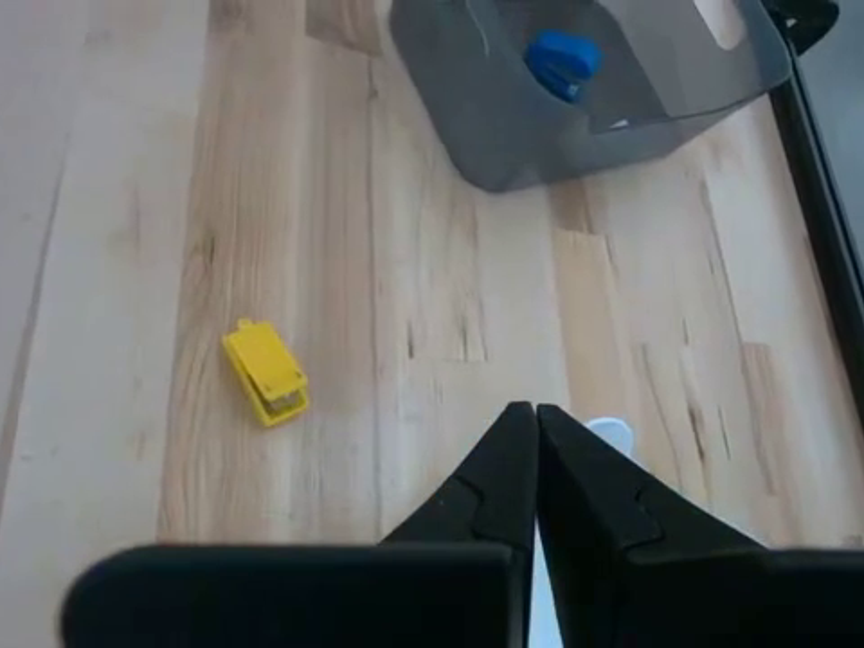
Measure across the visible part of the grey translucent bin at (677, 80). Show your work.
Physical size ≈ 18.7 cm
Edges: (422, 96), (758, 96)
Size in pixels = 758 - 422 = 336 px
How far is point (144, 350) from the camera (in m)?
0.214
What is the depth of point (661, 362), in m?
0.322
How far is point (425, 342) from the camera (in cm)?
26.4
